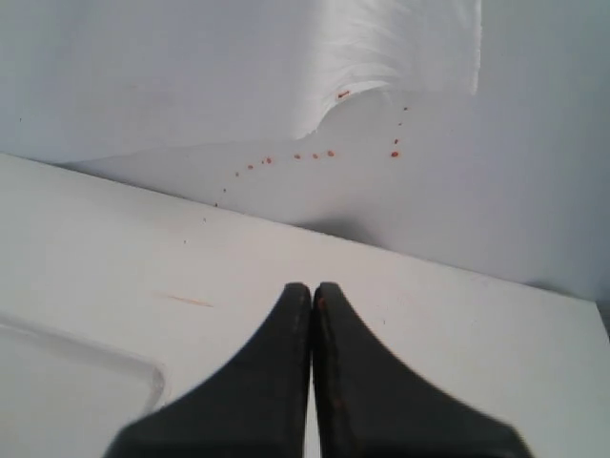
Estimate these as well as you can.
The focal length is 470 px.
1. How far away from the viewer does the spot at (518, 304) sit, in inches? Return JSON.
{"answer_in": 25}
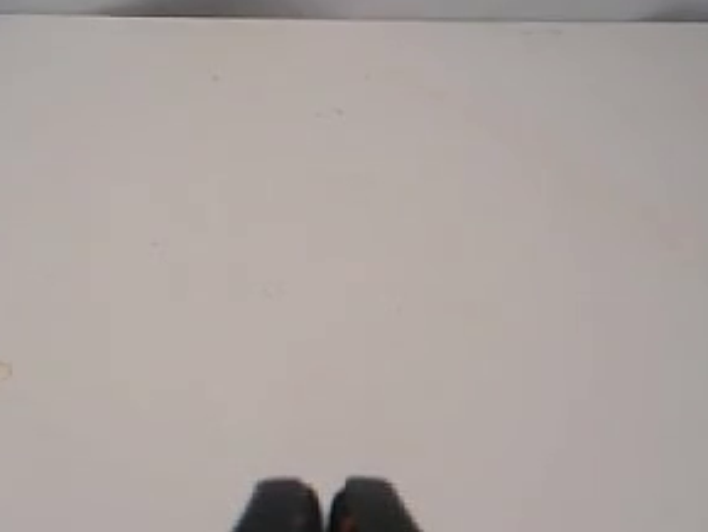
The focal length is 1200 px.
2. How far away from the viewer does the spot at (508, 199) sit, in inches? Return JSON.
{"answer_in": 22}
